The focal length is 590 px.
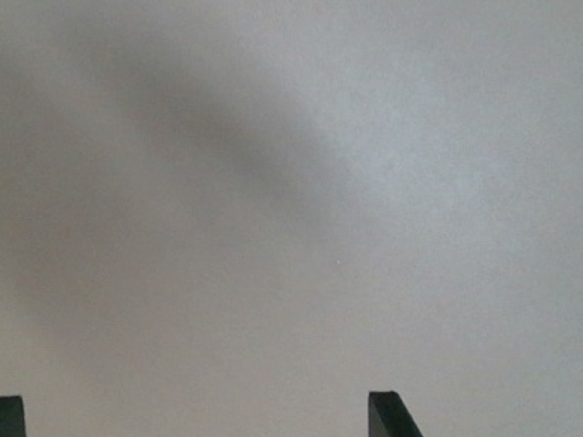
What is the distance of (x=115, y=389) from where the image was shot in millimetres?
545

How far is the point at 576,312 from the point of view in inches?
20.31

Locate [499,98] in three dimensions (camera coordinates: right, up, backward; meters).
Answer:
(0.168, 0.098, -0.485)

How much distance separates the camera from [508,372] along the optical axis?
20.78 inches

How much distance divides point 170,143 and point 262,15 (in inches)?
5.28

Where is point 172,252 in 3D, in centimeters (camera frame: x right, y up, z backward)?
(-10.7, -3.0, -51.8)

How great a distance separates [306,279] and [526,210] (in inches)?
7.55

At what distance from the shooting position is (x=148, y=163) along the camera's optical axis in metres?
0.504

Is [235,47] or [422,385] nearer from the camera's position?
[235,47]

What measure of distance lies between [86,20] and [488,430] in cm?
50.3

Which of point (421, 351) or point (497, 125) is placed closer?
point (497, 125)

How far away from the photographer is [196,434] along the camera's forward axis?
1.806 ft

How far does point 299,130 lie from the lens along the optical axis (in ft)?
1.626

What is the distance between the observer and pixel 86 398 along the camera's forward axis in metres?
0.548

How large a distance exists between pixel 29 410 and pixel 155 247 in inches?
8.32

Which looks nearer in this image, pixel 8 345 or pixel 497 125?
pixel 497 125

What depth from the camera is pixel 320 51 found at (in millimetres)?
482

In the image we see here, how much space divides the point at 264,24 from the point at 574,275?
1.091 feet

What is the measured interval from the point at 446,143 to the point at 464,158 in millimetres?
19

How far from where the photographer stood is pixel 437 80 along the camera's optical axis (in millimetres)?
484

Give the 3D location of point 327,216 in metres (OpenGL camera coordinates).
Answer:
(0.030, 0.003, -0.509)
